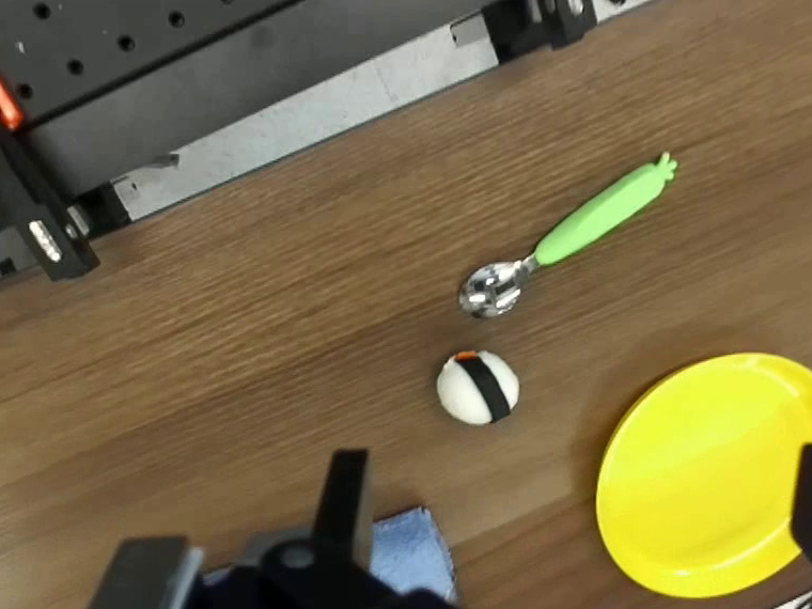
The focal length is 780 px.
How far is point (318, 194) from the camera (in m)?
0.431
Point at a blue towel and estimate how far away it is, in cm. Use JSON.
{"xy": [414, 557], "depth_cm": 49.0}
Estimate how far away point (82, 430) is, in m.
0.452
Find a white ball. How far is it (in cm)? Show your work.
Position in the image: (480, 387)
Endpoints: (436, 388), (519, 388)
Apparent span = 519 - 436 = 83 px
Physical span ~ 4.9 cm
Distance = focal length * physical span / apparent span = 780 * 4.9 / 83 = 46.0 cm
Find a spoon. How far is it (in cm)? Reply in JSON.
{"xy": [570, 235], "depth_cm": 45.3}
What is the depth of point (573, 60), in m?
0.432
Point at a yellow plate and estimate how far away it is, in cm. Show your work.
Position in the image: (713, 471)
Endpoints: (657, 593), (772, 355)
Apparent span = sqrt((772 - 657)**2 + (593 - 355)**2) = 264 px
Physical span ~ 18.3 cm
Distance = focal length * physical span / apparent span = 780 * 18.3 / 264 = 54.1 cm
